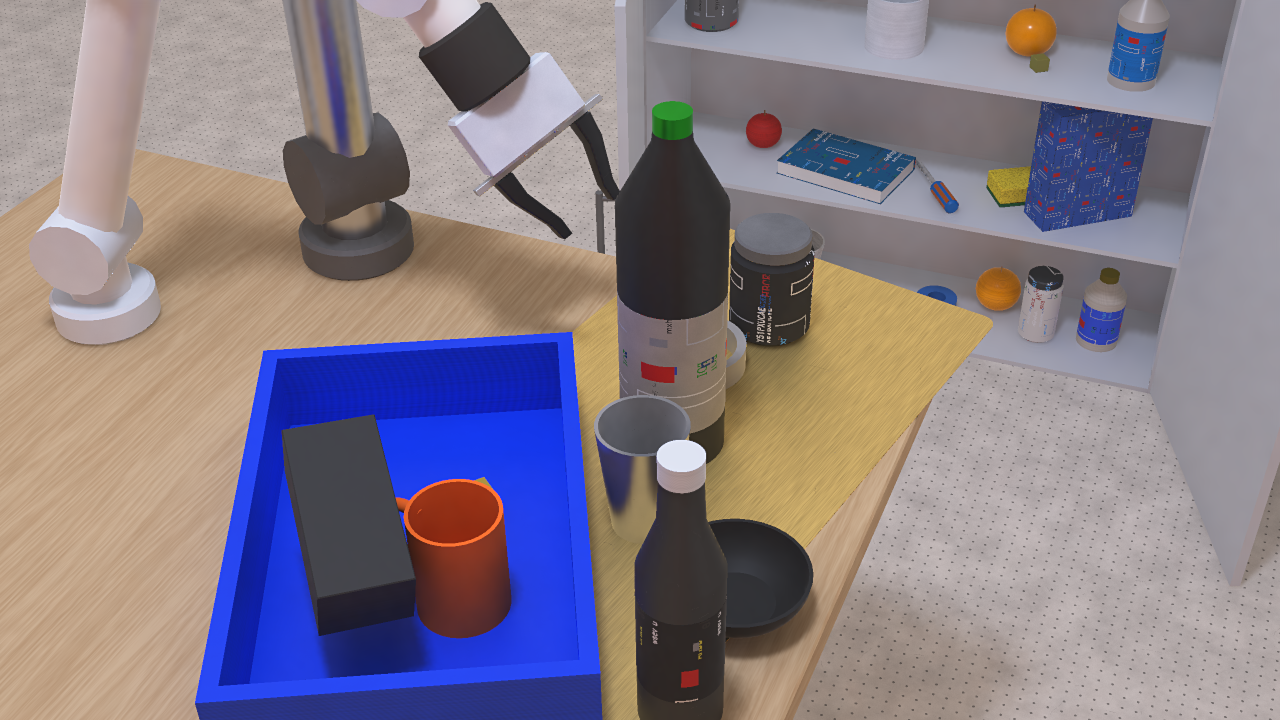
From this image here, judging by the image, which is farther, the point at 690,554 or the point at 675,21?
the point at 675,21

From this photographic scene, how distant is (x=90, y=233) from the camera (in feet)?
4.386

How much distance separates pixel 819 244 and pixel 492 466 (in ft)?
4.966

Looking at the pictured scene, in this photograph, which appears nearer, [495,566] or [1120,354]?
[495,566]

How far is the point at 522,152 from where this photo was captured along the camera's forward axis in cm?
124.9

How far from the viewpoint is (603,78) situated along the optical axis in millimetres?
3351

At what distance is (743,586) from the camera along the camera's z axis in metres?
1.135

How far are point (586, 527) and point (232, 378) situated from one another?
17.32 inches

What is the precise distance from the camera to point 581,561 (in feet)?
3.472

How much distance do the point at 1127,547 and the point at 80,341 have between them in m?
1.457

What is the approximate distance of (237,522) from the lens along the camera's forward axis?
3.593 feet

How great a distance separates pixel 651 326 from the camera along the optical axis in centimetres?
116.1

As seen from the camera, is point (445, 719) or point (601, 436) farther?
point (601, 436)

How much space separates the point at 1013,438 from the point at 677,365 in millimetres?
1292

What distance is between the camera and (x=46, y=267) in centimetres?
135.9

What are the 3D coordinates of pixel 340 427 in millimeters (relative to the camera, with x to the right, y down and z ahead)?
(-214, 48, 1074)

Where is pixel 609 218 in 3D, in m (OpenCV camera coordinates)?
(-0.058, -0.271, 2.877)
